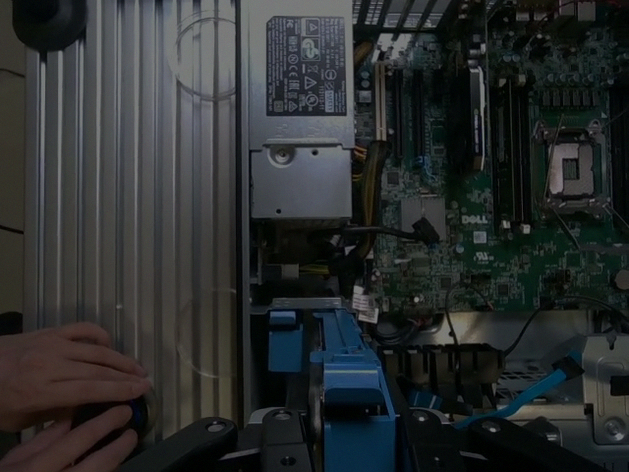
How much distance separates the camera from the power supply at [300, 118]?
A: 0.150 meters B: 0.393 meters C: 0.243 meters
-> C
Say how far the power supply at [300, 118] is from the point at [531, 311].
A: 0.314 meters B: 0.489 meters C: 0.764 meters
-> A
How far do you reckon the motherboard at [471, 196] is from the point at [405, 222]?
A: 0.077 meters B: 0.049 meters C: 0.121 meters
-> A
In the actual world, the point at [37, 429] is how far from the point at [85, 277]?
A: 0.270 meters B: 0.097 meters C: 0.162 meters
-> C
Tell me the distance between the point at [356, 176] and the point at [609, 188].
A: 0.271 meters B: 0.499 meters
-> A
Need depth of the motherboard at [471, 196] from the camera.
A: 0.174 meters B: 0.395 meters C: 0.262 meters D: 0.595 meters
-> B
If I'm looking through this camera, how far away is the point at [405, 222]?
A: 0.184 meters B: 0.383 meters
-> B
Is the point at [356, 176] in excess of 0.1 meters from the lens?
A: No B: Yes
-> B
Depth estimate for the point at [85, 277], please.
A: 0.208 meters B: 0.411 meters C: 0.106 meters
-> B
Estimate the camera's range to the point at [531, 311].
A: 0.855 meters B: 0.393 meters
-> B
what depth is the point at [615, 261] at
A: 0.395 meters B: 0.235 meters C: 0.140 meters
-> A
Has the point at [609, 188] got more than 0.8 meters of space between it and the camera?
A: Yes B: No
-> B
